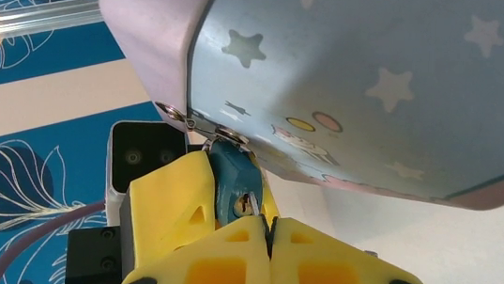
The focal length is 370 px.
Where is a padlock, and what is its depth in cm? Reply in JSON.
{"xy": [235, 181], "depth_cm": 10.9}
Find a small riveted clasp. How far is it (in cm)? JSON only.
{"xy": [221, 134], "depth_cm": 11.8}
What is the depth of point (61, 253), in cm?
69.7
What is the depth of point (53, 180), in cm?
72.6
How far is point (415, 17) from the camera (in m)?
0.07
